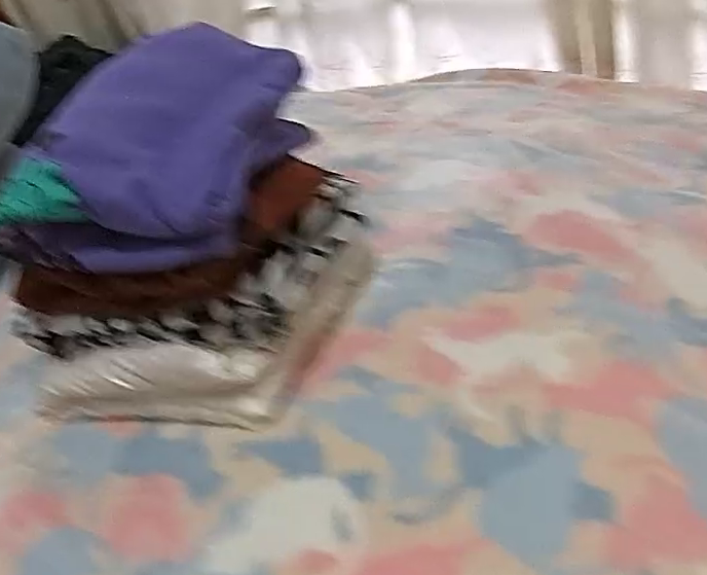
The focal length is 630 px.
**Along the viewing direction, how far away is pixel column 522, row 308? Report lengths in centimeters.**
Approx. 63.2 centimeters.

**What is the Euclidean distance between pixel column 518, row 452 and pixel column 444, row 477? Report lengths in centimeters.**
Approx. 6.5 centimeters.

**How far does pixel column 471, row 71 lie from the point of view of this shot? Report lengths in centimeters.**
Approx. 131.5 centimeters.

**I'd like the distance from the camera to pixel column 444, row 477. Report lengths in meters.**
Approx. 0.472 meters.

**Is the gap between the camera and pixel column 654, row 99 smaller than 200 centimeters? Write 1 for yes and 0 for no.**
1

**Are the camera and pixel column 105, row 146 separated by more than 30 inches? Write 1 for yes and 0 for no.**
0

